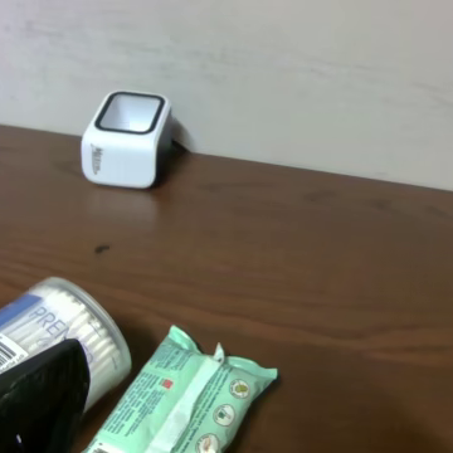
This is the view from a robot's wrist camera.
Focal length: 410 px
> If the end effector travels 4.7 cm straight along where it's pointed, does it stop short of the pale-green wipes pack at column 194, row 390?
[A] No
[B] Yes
[B]
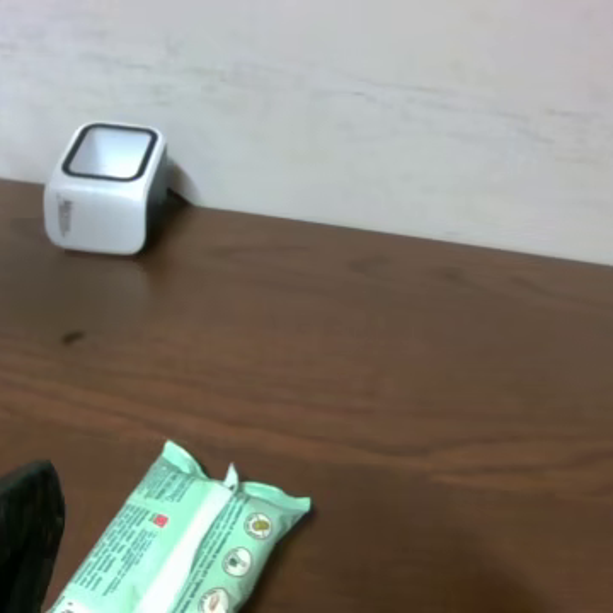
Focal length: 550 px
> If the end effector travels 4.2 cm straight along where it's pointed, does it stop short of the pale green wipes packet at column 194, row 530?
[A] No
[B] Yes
[B]
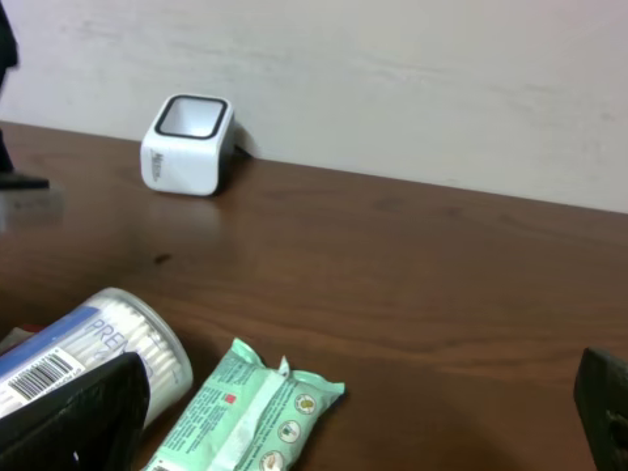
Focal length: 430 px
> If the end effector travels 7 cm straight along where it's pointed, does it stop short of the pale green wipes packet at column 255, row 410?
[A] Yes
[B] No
[A]
